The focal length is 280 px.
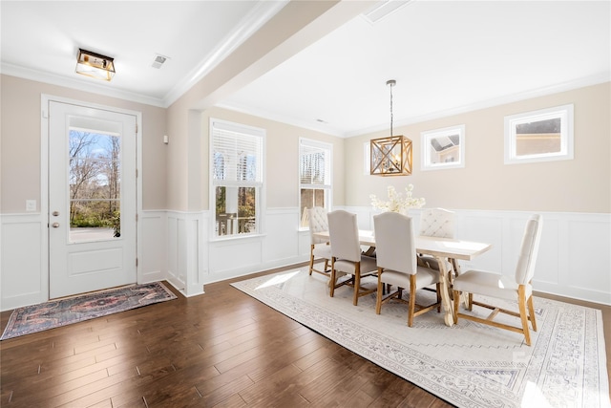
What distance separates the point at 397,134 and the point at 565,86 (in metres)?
2.31

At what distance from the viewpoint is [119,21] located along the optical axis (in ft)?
7.51

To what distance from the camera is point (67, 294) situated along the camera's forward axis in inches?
134

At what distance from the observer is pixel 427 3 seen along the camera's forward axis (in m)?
2.08

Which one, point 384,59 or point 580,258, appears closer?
point 384,59

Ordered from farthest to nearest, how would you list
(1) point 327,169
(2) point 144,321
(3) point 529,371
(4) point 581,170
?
1. (1) point 327,169
2. (4) point 581,170
3. (2) point 144,321
4. (3) point 529,371

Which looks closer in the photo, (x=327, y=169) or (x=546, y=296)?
(x=546, y=296)

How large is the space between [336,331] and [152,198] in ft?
10.1

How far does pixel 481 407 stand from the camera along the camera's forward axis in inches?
65.8

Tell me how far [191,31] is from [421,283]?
313 cm

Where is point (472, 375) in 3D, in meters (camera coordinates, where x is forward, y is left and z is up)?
(1.98, -1.16, -1.19)

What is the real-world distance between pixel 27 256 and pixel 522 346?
4.99m

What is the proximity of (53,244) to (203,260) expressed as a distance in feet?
5.56

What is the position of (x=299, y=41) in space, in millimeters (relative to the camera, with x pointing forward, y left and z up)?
(2062, 45, 1182)

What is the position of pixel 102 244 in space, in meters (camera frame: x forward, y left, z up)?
(3.66, 2.62, -0.52)

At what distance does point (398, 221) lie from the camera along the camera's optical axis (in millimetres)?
2715

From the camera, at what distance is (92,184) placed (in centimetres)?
357

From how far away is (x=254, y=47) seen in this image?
2.36 metres

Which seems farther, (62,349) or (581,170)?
(581,170)

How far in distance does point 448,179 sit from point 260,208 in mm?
3139

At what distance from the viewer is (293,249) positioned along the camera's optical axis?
205 inches

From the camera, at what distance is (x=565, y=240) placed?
3.59 metres

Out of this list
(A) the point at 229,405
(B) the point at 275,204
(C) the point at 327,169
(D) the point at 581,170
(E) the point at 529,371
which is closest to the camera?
(A) the point at 229,405
